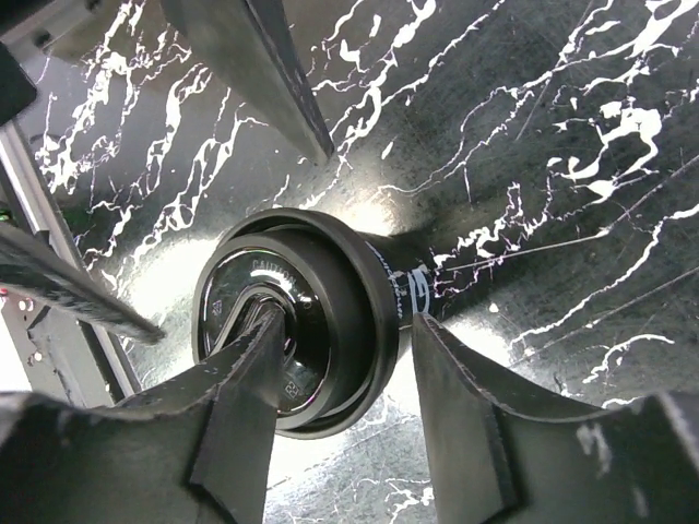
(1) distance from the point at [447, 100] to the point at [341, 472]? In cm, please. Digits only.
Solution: 22.8
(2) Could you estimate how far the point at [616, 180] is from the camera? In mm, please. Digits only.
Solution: 187
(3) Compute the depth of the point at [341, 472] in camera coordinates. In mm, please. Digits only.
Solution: 270
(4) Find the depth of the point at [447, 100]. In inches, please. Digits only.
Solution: 8.7
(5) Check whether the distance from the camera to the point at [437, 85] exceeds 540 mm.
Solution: No
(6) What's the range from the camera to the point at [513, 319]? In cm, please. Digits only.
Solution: 21.3
